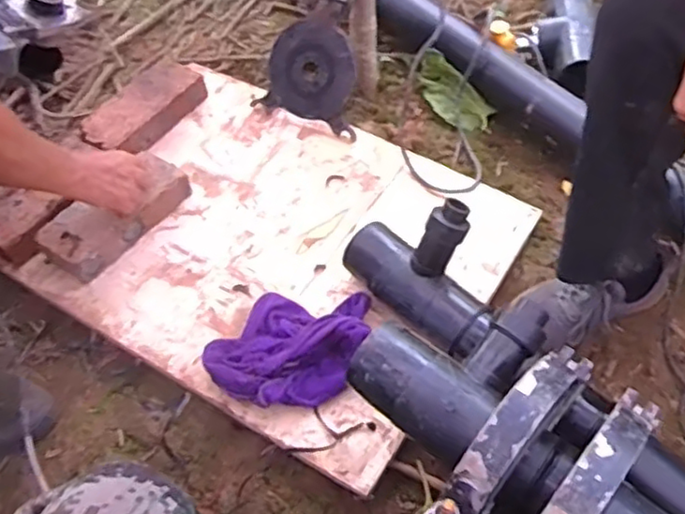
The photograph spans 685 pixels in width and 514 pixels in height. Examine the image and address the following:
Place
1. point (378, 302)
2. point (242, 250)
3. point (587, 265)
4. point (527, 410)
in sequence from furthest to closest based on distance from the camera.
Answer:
1. point (242, 250)
2. point (378, 302)
3. point (587, 265)
4. point (527, 410)

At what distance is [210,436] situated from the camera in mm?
929

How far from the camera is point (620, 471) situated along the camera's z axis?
0.53m

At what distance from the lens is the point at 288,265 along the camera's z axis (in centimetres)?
106.0

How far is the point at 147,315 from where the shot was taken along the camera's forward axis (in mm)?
1023

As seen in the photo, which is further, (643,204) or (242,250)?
(242,250)

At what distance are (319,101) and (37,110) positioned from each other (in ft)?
1.90

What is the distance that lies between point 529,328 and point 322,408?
0.34m

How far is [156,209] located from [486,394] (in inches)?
26.42

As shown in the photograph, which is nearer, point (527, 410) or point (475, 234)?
point (527, 410)

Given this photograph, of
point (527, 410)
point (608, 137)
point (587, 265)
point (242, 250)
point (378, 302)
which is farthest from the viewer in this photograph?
point (242, 250)

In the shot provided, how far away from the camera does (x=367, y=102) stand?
1258 mm

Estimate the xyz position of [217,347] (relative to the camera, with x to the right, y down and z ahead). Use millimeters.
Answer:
(-169, 125, 925)

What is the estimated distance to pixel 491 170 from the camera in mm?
1168

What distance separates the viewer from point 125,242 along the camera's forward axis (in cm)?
108.6

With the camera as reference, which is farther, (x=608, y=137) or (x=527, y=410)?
(x=608, y=137)

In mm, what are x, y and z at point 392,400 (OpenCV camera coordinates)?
(51, 146, 673)

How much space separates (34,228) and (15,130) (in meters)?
0.29

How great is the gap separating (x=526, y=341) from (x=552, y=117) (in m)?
0.58

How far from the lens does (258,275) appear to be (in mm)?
1057

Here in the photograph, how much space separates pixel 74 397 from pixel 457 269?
0.60 m

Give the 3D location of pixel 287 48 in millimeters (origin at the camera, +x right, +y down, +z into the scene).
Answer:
(-95, -367, 1185)

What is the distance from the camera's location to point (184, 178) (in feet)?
3.74
